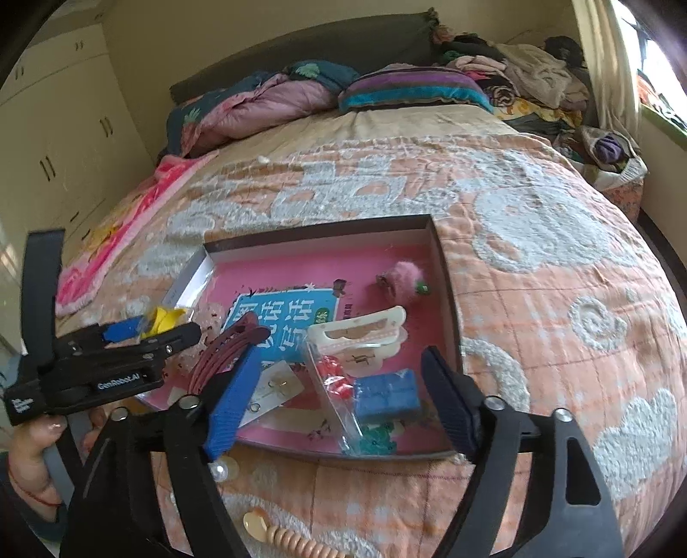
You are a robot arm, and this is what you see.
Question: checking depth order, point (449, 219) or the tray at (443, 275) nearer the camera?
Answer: tray at (443, 275)

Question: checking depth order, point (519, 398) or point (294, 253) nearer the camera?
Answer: point (519, 398)

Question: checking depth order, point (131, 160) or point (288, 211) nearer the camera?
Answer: point (288, 211)

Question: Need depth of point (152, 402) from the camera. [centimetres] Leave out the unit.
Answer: 20.1

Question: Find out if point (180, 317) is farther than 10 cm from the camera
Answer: Yes

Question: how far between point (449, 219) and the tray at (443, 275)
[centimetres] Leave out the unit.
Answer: 12.9

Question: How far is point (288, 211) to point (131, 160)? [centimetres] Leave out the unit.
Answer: 271.6

